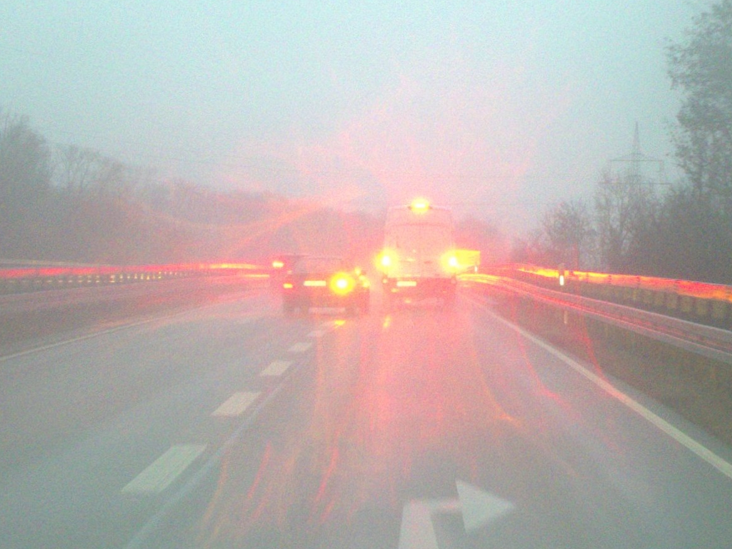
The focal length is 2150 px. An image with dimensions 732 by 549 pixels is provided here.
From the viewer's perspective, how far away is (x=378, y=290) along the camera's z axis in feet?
161

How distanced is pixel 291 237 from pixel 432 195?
26.9 ft

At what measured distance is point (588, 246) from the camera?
4152 cm

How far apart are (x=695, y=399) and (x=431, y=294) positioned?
117 feet

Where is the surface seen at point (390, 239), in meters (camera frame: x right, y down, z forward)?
(0.65, -0.90, 56.34)

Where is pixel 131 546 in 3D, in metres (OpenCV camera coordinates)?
(-1.15, 1.32, 10.55)

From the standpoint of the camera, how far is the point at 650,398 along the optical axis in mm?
20961

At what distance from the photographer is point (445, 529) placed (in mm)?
11443

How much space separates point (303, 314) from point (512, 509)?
36983 mm

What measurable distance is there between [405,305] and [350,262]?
752 cm

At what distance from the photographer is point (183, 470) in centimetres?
1398

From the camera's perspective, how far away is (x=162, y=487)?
1331cm

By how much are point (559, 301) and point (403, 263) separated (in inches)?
592

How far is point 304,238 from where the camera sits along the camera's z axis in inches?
1926

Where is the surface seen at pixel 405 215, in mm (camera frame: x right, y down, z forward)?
(1028, -1529, 56496)

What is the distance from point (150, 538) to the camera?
1093 centimetres

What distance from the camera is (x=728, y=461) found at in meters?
15.1
